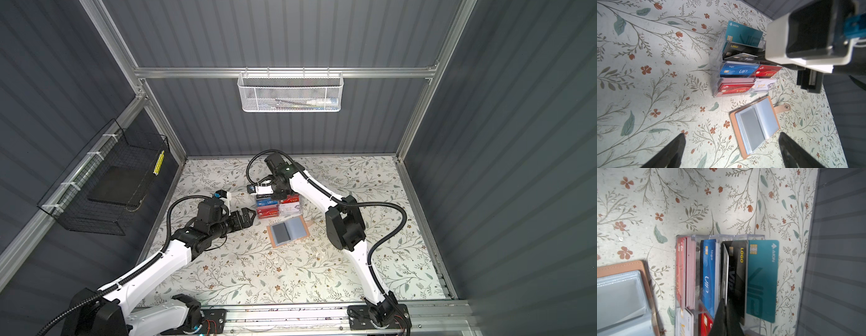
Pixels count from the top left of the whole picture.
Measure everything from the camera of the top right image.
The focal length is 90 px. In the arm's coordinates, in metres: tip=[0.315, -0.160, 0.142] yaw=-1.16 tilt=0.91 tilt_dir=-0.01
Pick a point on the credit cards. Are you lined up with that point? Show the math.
Credit cards: at (738, 71)
Going straight down, the gripper lands at: (701, 128)
Error right in the image ≈ 0.062 m
Error up in the image ≈ 0.117 m
Image right, in the arm's axes = (cos(yaw), sin(yaw)) = (cos(-1.16), sin(-1.16)) = (0.399, -0.917)
Image up, in the arm's axes = (-sin(yaw), cos(yaw)) = (0.917, 0.399)
Move = error right × image right + error up × image up = 0.062 × (0.399, -0.917) + 0.117 × (0.917, 0.399) = (0.132, -0.010) m
New position = tip + move = (0.315, -0.160) + (0.132, -0.010) = (0.447, -0.170) m
Length of the move = √(0.132² + (-0.010)²) = 0.132 m
Lined up (within 0.02 m)? 0.132 ≥ 0.02, so no
